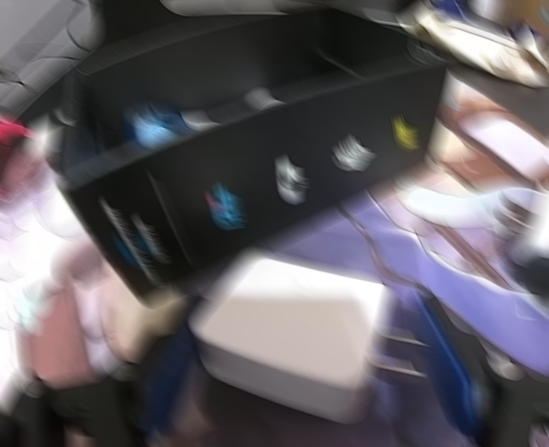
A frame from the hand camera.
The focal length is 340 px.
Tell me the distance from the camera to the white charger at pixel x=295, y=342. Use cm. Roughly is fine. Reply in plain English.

About 9cm from the camera.

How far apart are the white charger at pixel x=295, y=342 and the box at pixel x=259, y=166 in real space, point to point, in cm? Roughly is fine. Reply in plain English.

Approximately 6cm.

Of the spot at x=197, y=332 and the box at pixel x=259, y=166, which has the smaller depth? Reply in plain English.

The spot at x=197, y=332 is nearer the lens.

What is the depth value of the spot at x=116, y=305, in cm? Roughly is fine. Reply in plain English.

Maybe 14cm.

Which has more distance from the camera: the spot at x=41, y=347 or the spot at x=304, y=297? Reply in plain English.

The spot at x=41, y=347, it's more distant.

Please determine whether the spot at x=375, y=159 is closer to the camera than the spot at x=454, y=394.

no

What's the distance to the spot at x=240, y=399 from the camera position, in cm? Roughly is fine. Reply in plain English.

Maybe 11cm.

